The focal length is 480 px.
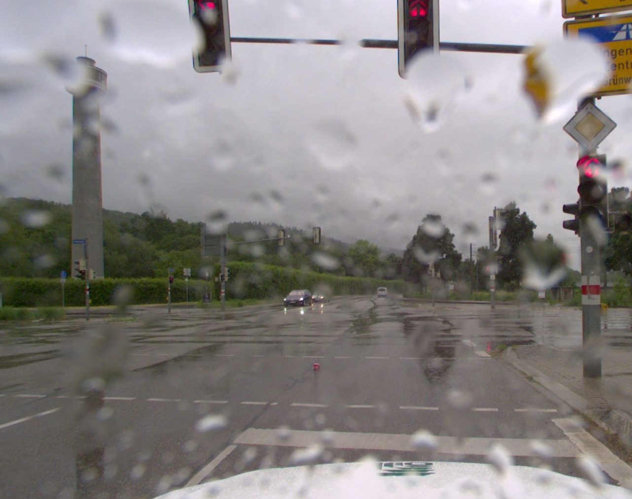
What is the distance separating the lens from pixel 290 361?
965 centimetres

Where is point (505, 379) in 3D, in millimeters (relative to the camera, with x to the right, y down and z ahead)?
(2962, 1992, 6981)

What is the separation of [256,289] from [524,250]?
27.5 meters

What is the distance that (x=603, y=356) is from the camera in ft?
28.6

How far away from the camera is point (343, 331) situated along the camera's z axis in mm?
15738

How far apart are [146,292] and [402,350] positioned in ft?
147

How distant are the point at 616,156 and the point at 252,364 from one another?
7.46 m

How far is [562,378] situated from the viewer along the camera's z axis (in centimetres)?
689

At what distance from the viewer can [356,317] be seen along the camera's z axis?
74.2 ft

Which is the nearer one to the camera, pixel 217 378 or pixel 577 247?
pixel 577 247

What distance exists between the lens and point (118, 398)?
7.08 metres

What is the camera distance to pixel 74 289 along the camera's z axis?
48.6 meters

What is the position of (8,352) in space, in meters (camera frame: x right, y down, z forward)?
(-7.58, 2.62, 13.22)

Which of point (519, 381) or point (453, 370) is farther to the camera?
point (453, 370)

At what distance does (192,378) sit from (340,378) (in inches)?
103

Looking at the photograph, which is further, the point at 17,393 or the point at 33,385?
the point at 33,385

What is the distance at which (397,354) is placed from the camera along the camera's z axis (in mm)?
10068

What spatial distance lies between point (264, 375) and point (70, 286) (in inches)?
1801

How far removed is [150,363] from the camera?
10095 millimetres

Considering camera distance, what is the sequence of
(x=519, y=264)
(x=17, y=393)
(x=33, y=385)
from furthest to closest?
(x=519, y=264)
(x=33, y=385)
(x=17, y=393)

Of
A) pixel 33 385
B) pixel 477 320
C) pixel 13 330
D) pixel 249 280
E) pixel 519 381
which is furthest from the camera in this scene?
pixel 249 280

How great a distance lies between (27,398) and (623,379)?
8634 millimetres

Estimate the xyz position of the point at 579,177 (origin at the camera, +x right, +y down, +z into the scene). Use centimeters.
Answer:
(414, -112, 703)
